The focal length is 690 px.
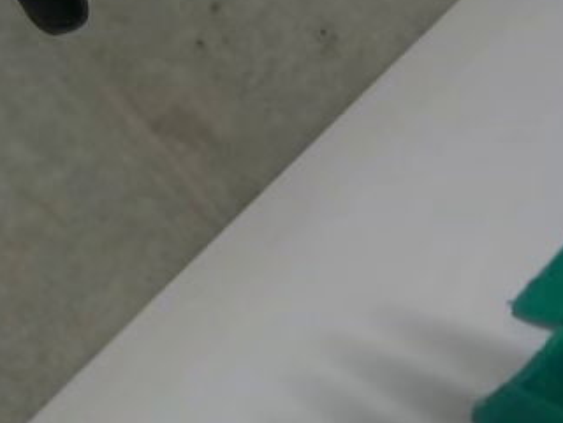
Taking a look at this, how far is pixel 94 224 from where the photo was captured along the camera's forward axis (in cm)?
63.9

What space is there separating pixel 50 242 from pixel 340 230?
267mm

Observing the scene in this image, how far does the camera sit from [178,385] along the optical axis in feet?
1.665

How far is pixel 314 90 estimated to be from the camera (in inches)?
28.04

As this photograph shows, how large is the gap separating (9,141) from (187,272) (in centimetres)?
19.5

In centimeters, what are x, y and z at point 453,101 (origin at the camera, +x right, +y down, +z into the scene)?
(14.8, -9.5, 58.4)

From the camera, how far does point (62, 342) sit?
24.99 inches

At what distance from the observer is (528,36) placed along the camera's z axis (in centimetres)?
58.6

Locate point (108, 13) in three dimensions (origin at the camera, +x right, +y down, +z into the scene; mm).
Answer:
(-158, -181, 631)

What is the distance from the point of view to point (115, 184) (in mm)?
644

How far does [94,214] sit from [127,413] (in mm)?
194

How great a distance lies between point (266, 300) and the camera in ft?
1.712

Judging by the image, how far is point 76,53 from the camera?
0.624m

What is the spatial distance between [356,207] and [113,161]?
23.7 cm

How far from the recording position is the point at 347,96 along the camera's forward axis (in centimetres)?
72.5

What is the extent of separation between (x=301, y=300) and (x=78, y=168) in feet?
0.861

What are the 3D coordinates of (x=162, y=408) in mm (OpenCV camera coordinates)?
(-83, 138, 499)

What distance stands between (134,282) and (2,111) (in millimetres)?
191
